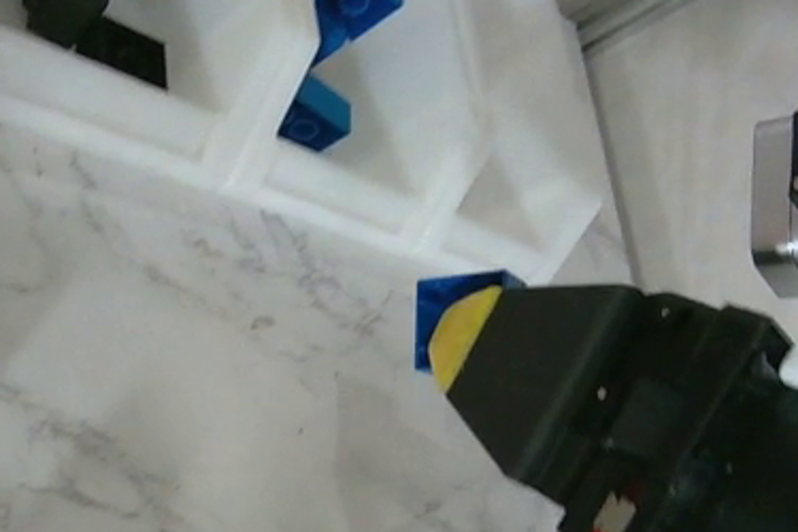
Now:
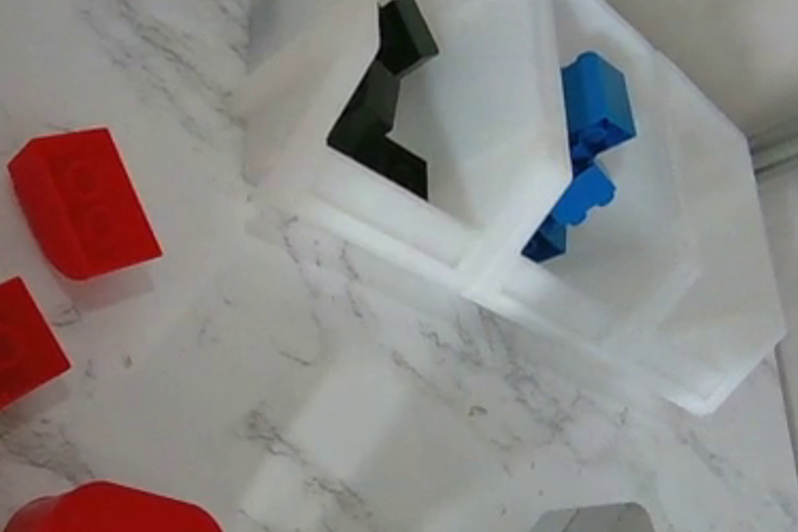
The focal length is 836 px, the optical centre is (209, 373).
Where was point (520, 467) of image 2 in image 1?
[320, 378]
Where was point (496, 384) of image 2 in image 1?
[286, 290]
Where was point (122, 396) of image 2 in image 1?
out of view
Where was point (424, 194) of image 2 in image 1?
[160, 81]
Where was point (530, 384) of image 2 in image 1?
[330, 286]
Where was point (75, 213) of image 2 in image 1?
out of view
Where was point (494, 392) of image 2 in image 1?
[284, 299]
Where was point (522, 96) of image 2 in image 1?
out of view
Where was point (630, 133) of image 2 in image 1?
out of view
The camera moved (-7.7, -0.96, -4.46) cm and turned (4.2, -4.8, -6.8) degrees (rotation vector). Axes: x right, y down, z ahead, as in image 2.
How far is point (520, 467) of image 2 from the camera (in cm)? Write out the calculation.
In image 1: (320, 378)
Lens distortion: small
Corrected for the turn = (320, 378) rotated by (-4.2, 4.8, 6.8) degrees = (388, 457)
Parallax in x = 388 − 520 = -132 px
Pixels from centre = 388 − 209 = 179 px
Depth = (focal length × move right − pixels from centre × move ahead) / parallax = (836 × (-7.7) − 179 × (-4.46)) / (-132) = (-6437.2 − (-798.34)) / (-132) = -5638.86 / (-132) = 42.7 cm
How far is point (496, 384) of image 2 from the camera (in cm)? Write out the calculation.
In image 1: (286, 290)
Lens distortion: small
Corrected for the turn = (286, 290) rotated by (-4.2, 4.8, 6.8) degrees = (363, 365)
Parallax in x = 363 − 496 = -133 px
Pixels from centre = 363 − 209 = 154 px
Depth = (focal length × move right − pixels from centre × move ahead) / parallax = (836 × (-7.7) − 154 × (-4.46)) / (-133) = (-6437.2 − (-686.84)) / (-133) = -5750.36 / (-133) = 43.2 cm
